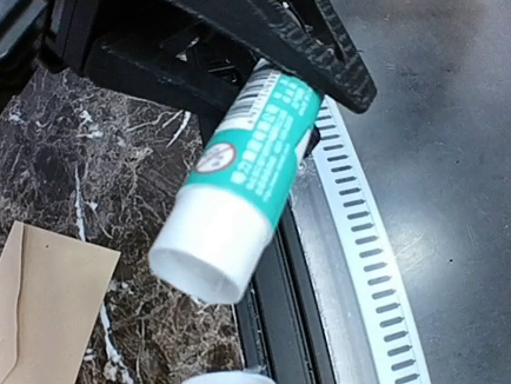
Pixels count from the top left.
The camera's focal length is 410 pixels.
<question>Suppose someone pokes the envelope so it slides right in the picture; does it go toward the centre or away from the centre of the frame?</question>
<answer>toward the centre</answer>
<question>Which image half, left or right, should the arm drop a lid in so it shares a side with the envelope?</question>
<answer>left</answer>
